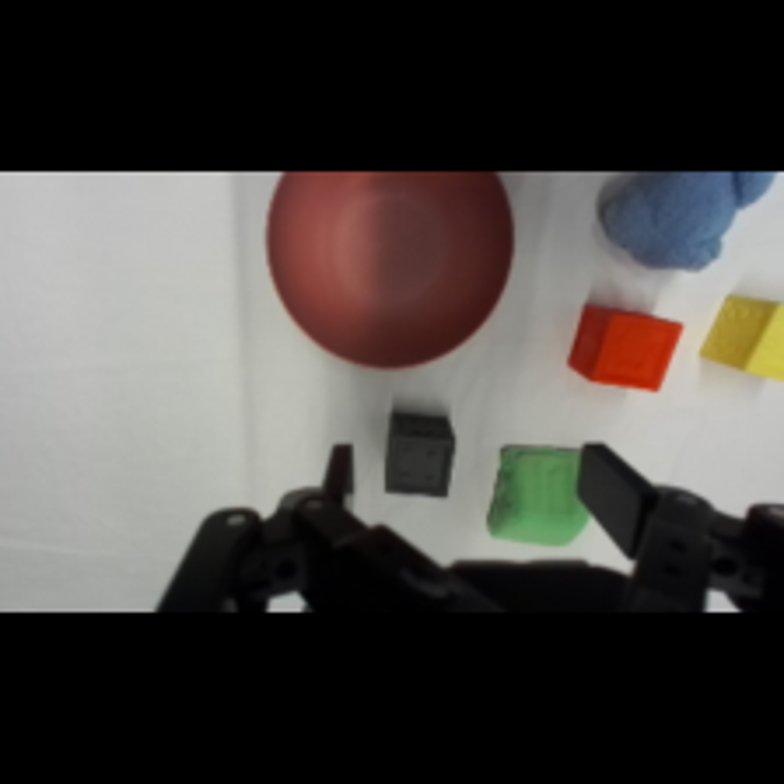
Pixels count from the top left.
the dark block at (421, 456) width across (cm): 5.5
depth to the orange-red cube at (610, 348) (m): 0.334
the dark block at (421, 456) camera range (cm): 36.9
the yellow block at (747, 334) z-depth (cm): 33.9
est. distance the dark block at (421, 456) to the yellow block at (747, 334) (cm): 28.0
